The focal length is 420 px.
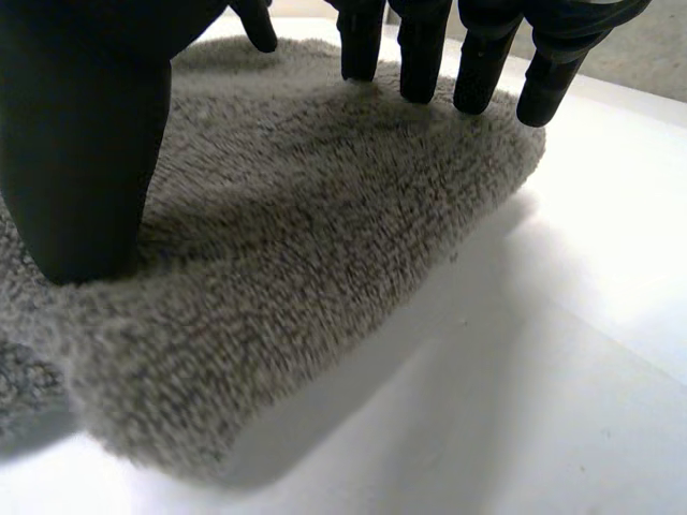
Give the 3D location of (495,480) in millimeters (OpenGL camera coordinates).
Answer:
(40, -58, -107)

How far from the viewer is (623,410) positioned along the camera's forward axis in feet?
0.418

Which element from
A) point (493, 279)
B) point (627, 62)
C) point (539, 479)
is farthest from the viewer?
point (627, 62)

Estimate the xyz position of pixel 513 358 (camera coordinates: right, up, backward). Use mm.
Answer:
(58, -35, -141)

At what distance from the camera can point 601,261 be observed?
0.193 meters

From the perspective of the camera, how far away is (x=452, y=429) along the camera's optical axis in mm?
118

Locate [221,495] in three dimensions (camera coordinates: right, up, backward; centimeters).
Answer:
(-2.9, -5.9, -10.3)

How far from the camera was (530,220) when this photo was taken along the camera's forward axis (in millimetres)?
217

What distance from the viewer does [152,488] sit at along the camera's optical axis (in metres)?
0.104

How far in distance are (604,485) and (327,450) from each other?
0.236ft

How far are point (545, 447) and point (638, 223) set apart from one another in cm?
16.8

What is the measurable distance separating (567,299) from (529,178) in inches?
4.54

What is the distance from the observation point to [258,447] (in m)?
0.113

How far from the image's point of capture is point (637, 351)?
0.488ft

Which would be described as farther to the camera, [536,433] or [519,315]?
[519,315]

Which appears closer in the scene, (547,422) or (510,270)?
(547,422)

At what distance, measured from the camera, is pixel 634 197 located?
25.4 cm

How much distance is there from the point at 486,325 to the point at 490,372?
2.2cm

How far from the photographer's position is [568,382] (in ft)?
0.441

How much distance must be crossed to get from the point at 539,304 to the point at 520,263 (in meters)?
0.026

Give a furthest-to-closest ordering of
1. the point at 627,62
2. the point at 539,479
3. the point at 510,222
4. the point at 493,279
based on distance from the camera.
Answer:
the point at 627,62, the point at 510,222, the point at 493,279, the point at 539,479

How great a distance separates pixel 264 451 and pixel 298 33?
616mm

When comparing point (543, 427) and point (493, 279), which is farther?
point (493, 279)
